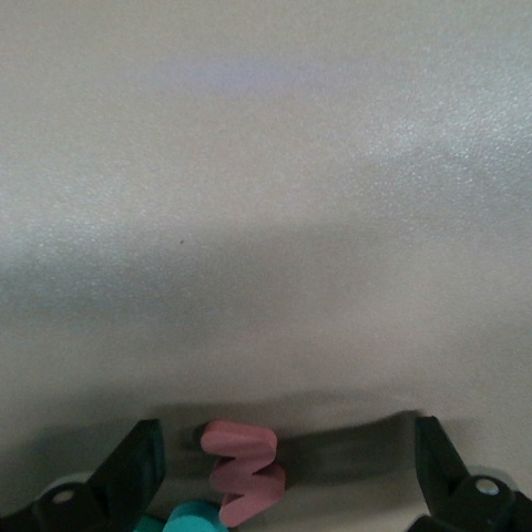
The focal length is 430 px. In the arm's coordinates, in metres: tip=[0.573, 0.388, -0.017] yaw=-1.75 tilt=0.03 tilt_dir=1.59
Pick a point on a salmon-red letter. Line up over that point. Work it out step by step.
Salmon-red letter: pixel (244, 471)
Where the gripper would land: (290, 423)
Error right in the image ~ -0.013 m
Error up in the image ~ -0.005 m
Image right, in the arm's axes = (cos(yaw), sin(yaw)) = (cos(-1.75), sin(-1.75)) = (-0.178, -0.984)
Image up, in the arm's axes = (-sin(yaw), cos(yaw)) = (0.984, -0.178)
Move = error right * image right + error up * image up = -0.013 * (-0.178, -0.984) + (-0.005) * (0.984, -0.178) = (-0.003, 0.014) m
New position = tip + move = (0.573, 0.388) + (-0.003, 0.014) = (0.570, 0.402) m
Length of the move = sqrt((-0.003)**2 + 0.014**2) = 0.014 m
Lined up to begin with (within 0.02 m)? 0.014 < 0.02, so yes
